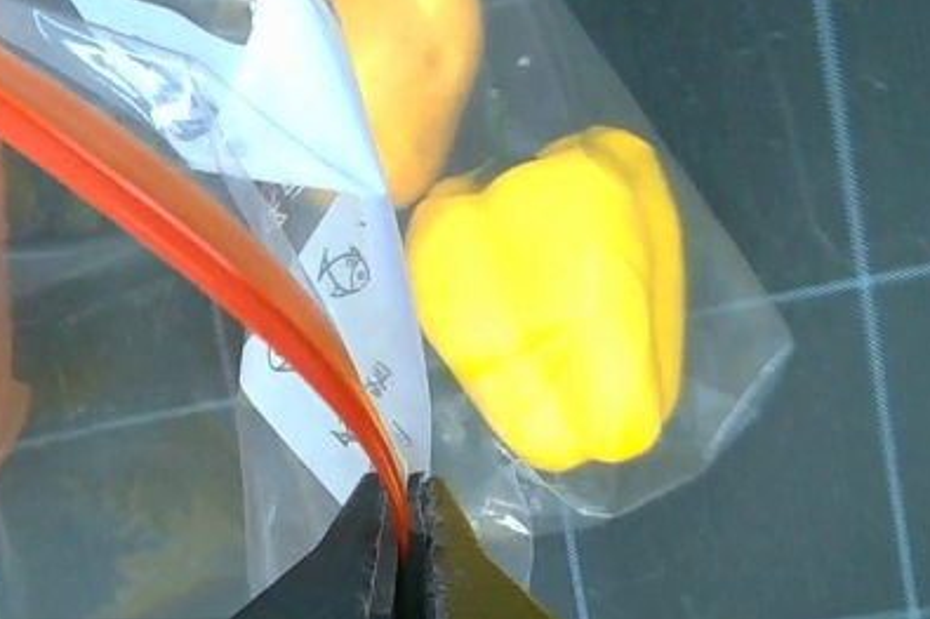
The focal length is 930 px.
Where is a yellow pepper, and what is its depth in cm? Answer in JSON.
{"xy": [549, 264], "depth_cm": 24.9}
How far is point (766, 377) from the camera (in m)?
0.288
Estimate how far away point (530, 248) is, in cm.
25.0
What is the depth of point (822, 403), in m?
0.286
